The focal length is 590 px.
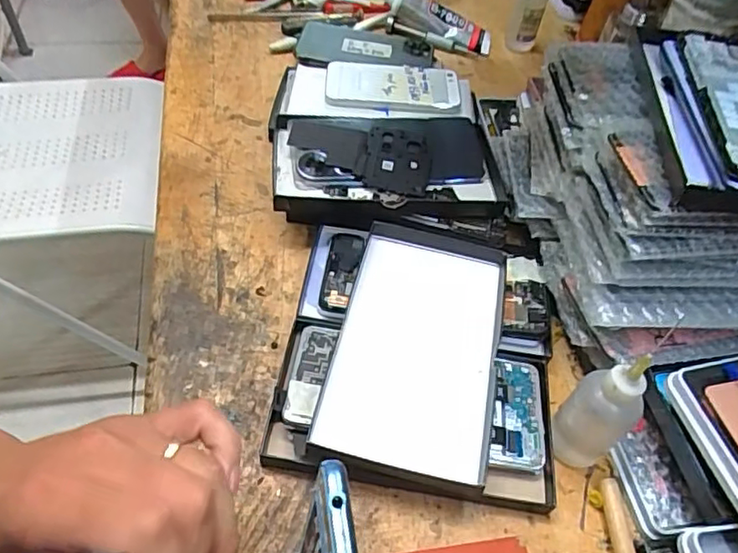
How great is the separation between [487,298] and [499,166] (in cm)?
12.2

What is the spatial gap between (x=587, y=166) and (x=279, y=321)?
229 mm

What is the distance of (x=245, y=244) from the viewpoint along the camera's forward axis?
453 mm

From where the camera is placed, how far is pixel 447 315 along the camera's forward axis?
55.5 cm

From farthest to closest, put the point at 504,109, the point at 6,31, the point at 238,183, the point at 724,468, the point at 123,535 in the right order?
the point at 6,31 > the point at 504,109 > the point at 238,183 > the point at 724,468 > the point at 123,535

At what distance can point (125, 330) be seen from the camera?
3.956ft

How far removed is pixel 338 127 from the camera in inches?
19.01

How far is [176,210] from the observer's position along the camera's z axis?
464 mm

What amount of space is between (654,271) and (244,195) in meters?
0.310

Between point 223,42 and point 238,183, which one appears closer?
point 238,183

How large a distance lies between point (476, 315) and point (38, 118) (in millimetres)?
772

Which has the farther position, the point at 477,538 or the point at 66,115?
the point at 66,115

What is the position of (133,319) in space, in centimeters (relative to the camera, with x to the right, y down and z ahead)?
(-48.3, 8.7, 121.3)

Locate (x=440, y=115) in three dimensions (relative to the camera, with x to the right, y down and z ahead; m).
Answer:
(0.063, -0.142, 0.519)

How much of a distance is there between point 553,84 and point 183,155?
0.303 m

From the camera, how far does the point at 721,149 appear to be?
308mm

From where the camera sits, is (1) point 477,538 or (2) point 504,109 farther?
(2) point 504,109

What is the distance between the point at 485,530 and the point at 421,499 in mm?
40

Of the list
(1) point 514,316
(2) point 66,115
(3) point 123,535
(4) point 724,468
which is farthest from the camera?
(2) point 66,115

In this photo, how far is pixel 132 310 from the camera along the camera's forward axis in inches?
48.08

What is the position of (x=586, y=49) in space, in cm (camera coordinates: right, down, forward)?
(15.2, -15.8, 41.2)

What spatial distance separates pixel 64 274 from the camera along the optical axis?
1.232 metres

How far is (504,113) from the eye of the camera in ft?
1.843
